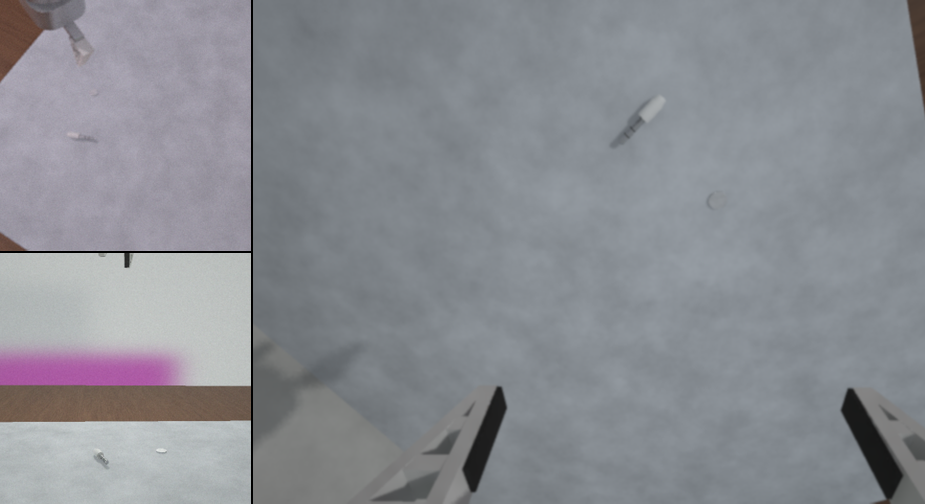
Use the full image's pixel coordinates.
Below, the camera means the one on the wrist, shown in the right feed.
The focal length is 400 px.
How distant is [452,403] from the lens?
0.552m

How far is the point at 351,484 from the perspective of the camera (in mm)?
532

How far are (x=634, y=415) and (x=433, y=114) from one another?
427mm

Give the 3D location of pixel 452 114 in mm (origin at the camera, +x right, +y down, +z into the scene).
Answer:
(-119, -123, 372)

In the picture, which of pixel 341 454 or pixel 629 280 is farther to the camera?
pixel 341 454

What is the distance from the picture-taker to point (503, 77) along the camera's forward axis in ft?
1.154

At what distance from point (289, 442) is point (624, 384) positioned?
38.8cm

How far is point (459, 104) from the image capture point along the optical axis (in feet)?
1.204

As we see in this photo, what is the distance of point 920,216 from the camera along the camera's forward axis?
364 mm

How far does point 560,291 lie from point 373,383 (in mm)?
291

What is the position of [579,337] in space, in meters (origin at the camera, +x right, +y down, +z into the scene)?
(-0.010, 0.102, 0.478)

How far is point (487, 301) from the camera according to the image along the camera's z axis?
46.7cm

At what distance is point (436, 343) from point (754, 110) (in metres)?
0.437

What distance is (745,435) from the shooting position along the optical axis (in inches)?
20.99

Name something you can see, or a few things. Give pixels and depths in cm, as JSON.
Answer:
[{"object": "plug", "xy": [644, 116], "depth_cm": 34.1}]

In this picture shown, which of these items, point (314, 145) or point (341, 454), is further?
point (341, 454)

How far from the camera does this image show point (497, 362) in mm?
510
